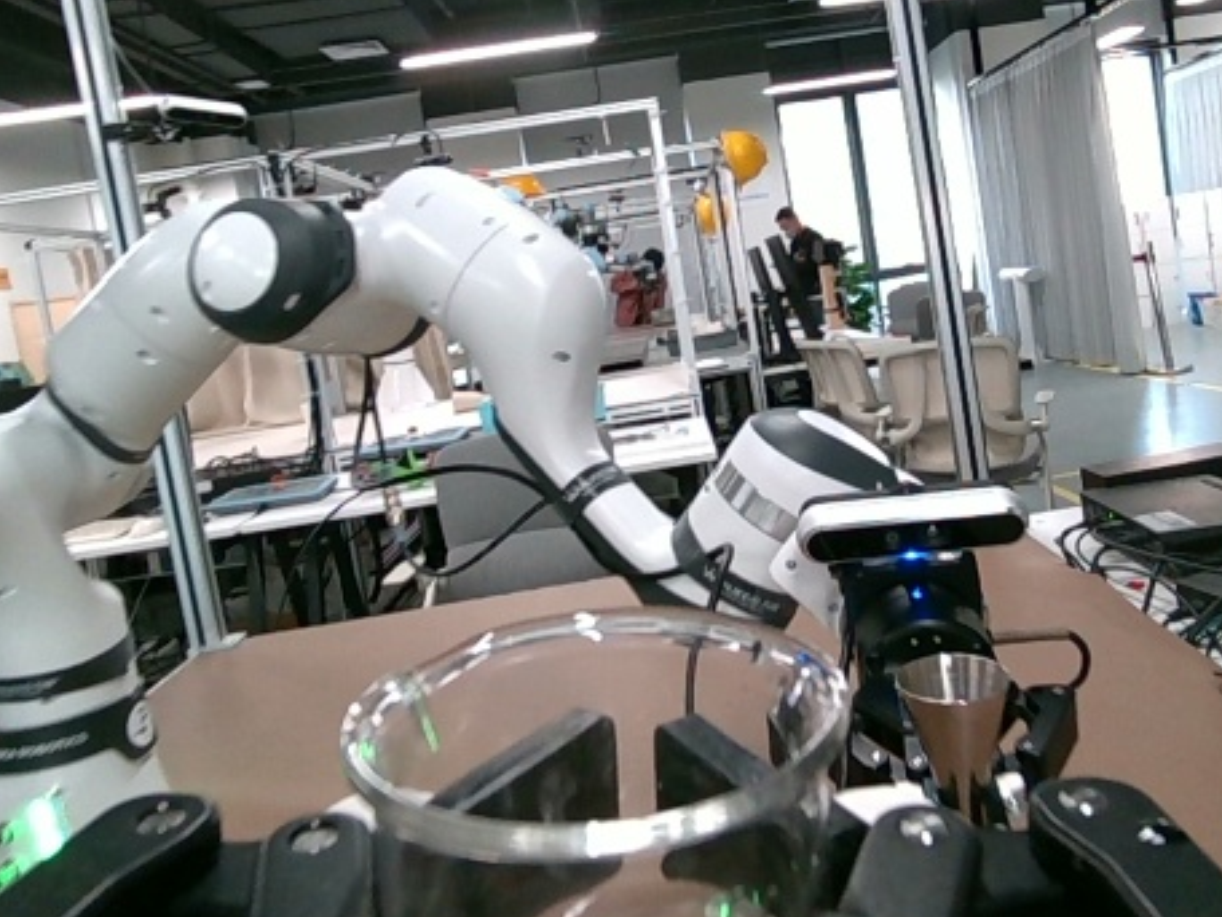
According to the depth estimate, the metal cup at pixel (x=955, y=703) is 46 centimeters from the camera.
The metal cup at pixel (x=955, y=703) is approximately 4 centimeters in width.
